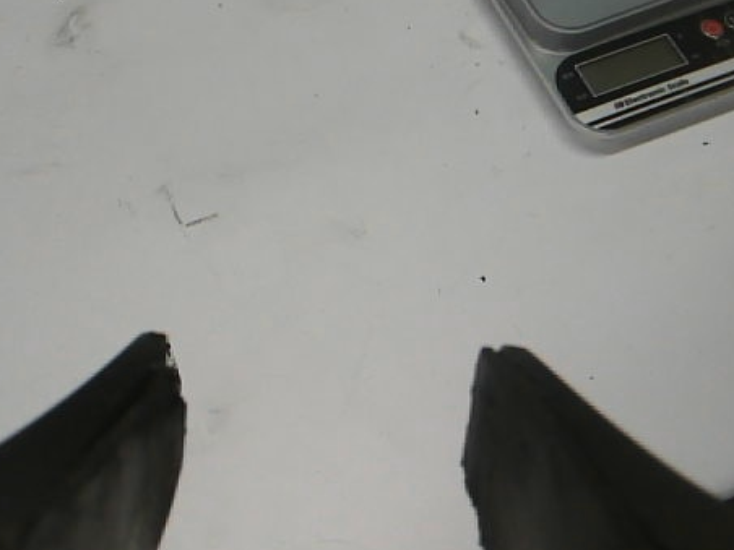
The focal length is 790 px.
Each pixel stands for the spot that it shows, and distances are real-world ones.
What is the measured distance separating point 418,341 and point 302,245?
74 mm

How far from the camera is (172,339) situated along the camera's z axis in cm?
37.1

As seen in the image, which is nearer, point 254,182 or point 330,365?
point 330,365

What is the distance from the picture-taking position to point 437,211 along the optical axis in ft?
1.307

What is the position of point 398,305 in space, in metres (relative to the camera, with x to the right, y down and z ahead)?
(0.015, 0.014, 0.378)

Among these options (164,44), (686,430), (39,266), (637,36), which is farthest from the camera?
(164,44)

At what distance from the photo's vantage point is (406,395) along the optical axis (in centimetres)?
36.2

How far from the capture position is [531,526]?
101 millimetres

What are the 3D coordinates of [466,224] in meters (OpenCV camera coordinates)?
(0.049, -0.025, 0.395)

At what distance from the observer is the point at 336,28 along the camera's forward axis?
1.460ft

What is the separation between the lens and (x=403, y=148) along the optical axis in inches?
16.26

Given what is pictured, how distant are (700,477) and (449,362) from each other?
113mm

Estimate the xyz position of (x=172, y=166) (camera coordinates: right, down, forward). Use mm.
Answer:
(-101, -57, 410)

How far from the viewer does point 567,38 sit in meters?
0.401

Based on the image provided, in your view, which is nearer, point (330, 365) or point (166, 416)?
point (166, 416)

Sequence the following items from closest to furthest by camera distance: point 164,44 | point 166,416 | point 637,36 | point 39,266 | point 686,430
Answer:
1. point 166,416
2. point 686,430
3. point 39,266
4. point 637,36
5. point 164,44

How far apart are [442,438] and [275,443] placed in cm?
7.3

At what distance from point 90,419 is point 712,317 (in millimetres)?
341

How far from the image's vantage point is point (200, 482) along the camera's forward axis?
34.7cm

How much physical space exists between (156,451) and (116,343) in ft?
0.916

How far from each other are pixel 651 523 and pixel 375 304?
0.303 metres

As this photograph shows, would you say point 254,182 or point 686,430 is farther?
point 254,182

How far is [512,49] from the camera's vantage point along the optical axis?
437mm
